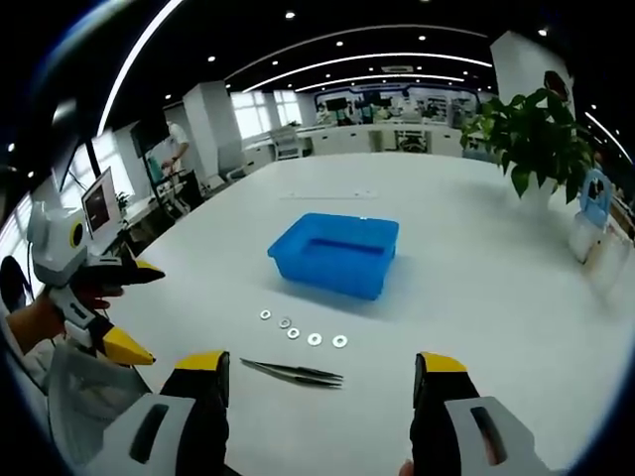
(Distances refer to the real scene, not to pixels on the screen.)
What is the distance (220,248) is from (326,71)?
5708 millimetres

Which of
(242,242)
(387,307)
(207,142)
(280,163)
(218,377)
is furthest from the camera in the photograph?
(207,142)

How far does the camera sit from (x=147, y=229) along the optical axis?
2.031 m

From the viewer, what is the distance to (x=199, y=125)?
2.757 meters

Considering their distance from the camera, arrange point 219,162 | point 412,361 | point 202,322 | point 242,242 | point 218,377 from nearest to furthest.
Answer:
point 218,377 → point 412,361 → point 202,322 → point 242,242 → point 219,162

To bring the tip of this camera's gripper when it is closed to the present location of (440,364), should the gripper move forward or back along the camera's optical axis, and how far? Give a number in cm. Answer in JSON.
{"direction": "back", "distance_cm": 5.1}

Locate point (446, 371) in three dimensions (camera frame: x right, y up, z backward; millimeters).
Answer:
(55, -52, -68)

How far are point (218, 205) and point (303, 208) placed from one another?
0.390 m

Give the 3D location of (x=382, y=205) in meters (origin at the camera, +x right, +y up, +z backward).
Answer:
(0.144, 0.107, -0.462)

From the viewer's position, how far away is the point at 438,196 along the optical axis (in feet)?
1.508

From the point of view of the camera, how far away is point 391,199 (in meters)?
0.481

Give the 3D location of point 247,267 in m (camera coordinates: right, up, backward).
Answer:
(-0.133, -0.028, -0.367)

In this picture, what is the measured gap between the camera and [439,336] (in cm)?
19.6

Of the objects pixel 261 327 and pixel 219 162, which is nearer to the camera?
pixel 261 327

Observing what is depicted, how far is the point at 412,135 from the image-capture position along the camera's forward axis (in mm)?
3739

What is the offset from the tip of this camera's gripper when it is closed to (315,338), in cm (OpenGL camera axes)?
(-1.0, -3.9, -10.5)

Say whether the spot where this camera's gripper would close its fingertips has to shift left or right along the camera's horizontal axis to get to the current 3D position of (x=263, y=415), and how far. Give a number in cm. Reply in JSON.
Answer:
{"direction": "left", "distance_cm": 6.2}

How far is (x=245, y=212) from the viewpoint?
58.1 centimetres

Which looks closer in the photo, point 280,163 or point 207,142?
point 280,163

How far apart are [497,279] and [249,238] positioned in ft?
1.589

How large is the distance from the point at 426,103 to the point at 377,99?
144.3 cm

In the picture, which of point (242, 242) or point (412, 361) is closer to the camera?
point (412, 361)

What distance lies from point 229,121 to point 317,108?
303.3 cm

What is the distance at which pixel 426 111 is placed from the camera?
383.0cm

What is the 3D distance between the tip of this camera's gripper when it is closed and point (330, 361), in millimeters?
97

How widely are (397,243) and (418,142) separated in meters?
4.642

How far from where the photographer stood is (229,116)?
309.6 cm
